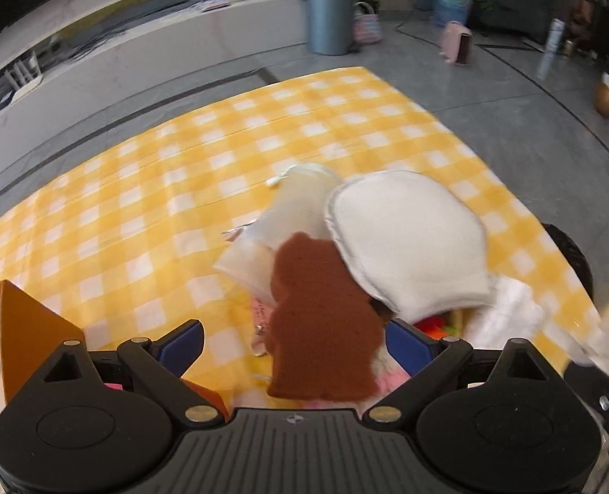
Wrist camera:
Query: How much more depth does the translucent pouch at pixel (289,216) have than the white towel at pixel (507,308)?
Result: By about 6.3 centimeters.
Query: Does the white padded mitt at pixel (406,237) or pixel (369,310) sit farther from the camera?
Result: Farther: the white padded mitt at pixel (406,237)
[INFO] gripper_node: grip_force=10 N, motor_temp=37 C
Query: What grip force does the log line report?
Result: 10 N
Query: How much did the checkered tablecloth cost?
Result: I can't tell the tablecloth's price from the photo.
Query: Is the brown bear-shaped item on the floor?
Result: No, it is in the pile on the table.
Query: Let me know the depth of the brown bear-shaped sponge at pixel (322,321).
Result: I'd estimate 18.4 centimeters.
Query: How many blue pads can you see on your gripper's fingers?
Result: There are two blue pads visible.
